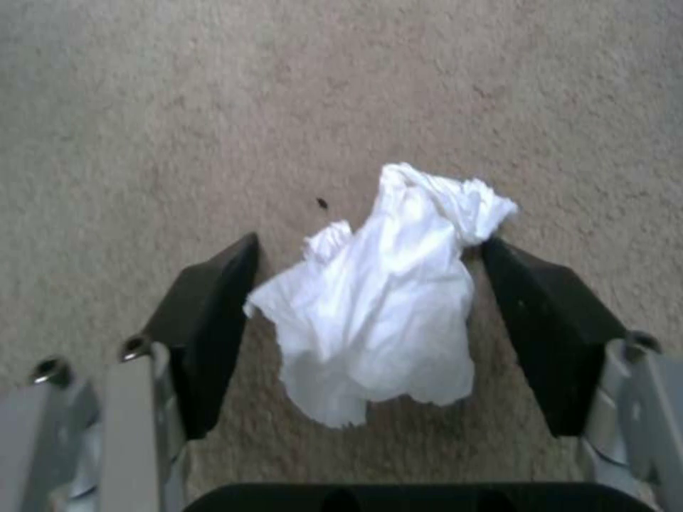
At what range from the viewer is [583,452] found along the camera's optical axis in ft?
0.270

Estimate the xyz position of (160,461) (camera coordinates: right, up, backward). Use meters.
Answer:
(-0.032, -0.027, -0.061)

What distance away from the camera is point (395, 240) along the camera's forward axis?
3.93 inches

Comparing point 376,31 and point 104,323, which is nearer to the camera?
point 104,323

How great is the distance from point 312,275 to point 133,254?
74 mm

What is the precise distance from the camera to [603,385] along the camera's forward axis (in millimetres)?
77

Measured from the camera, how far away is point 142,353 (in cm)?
7.6

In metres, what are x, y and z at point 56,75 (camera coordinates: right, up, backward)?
(-0.117, 0.056, -0.142)

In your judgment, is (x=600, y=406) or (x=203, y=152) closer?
(x=600, y=406)

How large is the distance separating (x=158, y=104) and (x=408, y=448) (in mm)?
138

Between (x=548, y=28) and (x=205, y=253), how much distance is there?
0.508 ft

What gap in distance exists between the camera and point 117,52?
14.5 centimetres

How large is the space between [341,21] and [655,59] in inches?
5.13

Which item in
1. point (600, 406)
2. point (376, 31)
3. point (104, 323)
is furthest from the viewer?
point (376, 31)

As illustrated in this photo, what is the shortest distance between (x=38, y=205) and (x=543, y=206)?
0.191 m

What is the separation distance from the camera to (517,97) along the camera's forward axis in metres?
0.137

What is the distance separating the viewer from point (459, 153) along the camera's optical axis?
133 mm

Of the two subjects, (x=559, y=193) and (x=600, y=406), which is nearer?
(x=600, y=406)

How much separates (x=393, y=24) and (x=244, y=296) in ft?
0.343

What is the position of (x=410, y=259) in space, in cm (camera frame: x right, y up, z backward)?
(1.9, -0.1, -9.8)

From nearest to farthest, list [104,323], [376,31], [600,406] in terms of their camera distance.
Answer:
[600,406] < [104,323] < [376,31]

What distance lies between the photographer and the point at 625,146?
0.133m

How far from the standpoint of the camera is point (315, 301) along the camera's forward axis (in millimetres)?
98
